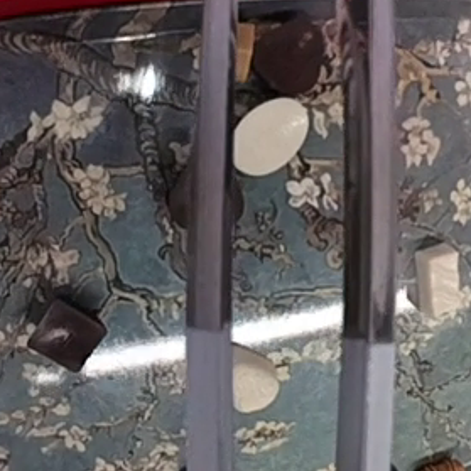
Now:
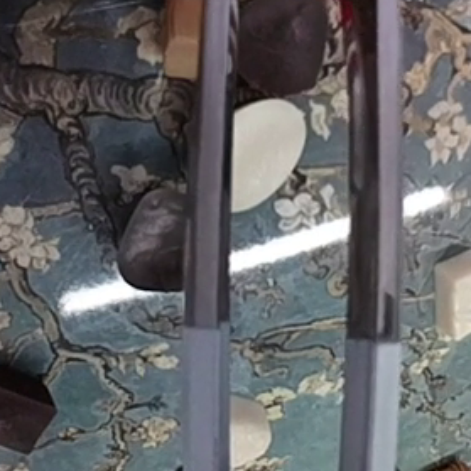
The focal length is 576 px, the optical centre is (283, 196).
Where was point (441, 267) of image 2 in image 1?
[420, 254]
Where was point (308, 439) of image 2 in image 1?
[311, 408]
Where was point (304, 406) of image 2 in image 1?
[308, 371]
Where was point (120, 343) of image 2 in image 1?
[162, 287]
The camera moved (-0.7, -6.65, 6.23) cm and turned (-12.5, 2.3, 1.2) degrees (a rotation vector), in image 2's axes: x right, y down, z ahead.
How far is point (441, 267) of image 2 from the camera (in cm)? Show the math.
Same point in image 1: (420, 254)
Lens distortion: small
With the camera's turn undone = (420, 254) rotated by (12.5, -2.3, -1.2) degrees = (396, 125)
Disparity in y = 125 - 267 = -142 px
Pixels from centre = 125 - 196 = -71 px
Depth = (focal length * move down - pixels from centre * move ahead) / disparity = (576 * (-6.65) - (-71) * 6.23) / (-142) = (-3830.4 - (-442.33)) / (-142) = -3388.07 / (-142) = 23.9 cm
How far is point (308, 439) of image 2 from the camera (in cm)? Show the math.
Same point in image 1: (311, 408)
Lens distortion: too large to triangulate
Depth by eye ≈ 25.2 cm
